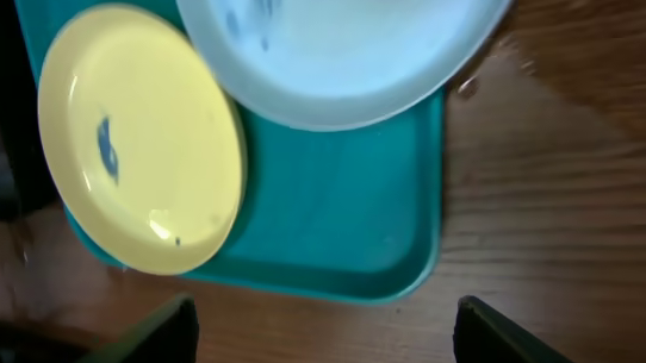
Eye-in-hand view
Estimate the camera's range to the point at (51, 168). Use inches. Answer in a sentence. Looking through the camera, the point at (51, 168) is about 12.1 in away.
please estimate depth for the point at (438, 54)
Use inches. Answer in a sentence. Looking through the camera, the point at (438, 54) is about 7.2 in away.
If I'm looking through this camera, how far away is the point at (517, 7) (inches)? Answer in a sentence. The point at (517, 7) lies at roughly 7.0 in from the camera.
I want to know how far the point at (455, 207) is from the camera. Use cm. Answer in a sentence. The range from the camera to the point at (455, 207) is 21.2 cm.
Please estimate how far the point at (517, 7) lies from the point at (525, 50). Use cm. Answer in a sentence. The distance of the point at (517, 7) from the point at (525, 50) is about 2.0 cm.
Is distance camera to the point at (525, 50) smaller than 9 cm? No.
